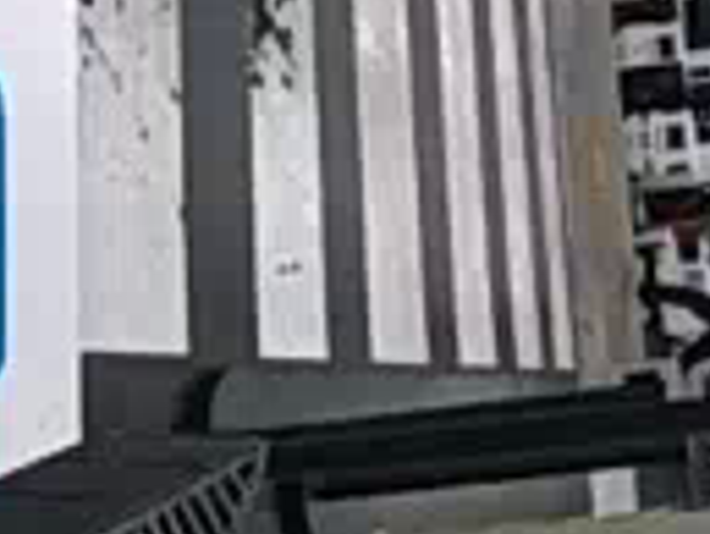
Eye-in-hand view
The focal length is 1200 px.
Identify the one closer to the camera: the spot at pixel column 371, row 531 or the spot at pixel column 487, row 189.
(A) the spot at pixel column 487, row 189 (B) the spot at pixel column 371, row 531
(B) the spot at pixel column 371, row 531

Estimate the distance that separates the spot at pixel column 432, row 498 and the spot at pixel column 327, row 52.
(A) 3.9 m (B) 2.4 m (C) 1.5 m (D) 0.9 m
(C) 1.5 m

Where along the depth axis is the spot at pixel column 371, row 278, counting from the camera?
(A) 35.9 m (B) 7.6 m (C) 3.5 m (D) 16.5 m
(C) 3.5 m

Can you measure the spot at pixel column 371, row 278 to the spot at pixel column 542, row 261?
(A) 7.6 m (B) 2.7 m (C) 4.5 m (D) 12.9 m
(B) 2.7 m

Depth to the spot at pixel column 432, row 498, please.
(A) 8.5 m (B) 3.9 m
(B) 3.9 m

